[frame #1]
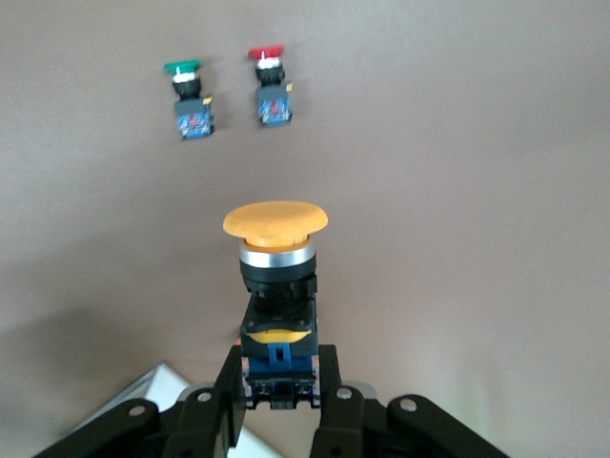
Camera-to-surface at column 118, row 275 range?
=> 49.7cm
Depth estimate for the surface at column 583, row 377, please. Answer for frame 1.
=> 59.3cm
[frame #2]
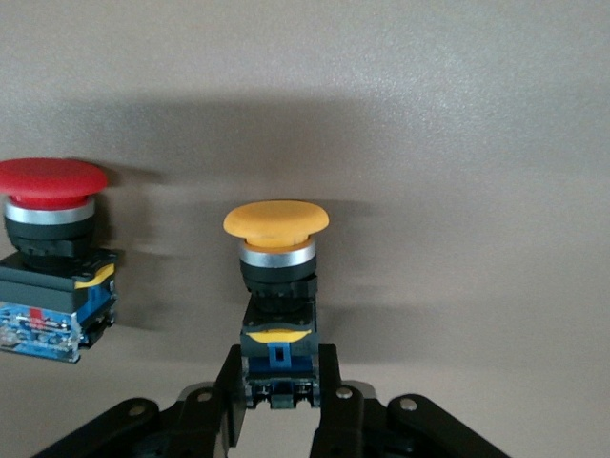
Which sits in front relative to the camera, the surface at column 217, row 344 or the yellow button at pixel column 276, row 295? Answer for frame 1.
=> the yellow button at pixel column 276, row 295
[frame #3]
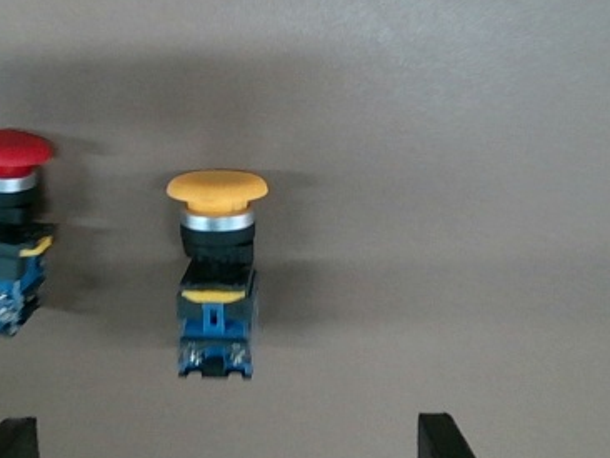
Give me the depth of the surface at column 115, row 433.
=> 30.3cm
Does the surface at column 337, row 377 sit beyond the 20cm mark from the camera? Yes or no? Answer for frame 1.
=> no
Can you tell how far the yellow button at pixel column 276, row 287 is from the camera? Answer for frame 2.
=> 13.8cm
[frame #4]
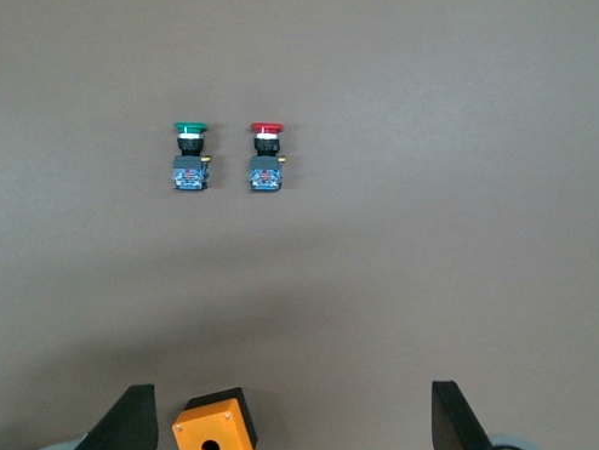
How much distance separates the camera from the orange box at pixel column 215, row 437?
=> 54.8cm
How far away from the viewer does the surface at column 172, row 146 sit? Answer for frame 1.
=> 43.3cm
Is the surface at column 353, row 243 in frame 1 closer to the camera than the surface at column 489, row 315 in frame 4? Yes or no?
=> yes
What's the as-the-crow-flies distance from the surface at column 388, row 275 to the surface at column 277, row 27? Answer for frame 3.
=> 11.6cm
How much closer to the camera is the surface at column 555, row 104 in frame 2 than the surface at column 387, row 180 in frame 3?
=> 13.2cm
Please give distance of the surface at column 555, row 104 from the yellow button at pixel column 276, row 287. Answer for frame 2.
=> 12.8cm
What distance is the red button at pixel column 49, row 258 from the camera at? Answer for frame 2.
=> 14.2cm
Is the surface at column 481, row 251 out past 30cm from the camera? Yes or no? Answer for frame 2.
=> no
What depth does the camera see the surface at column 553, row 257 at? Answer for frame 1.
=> 50.6cm
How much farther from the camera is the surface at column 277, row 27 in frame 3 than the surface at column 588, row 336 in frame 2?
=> 8.2cm
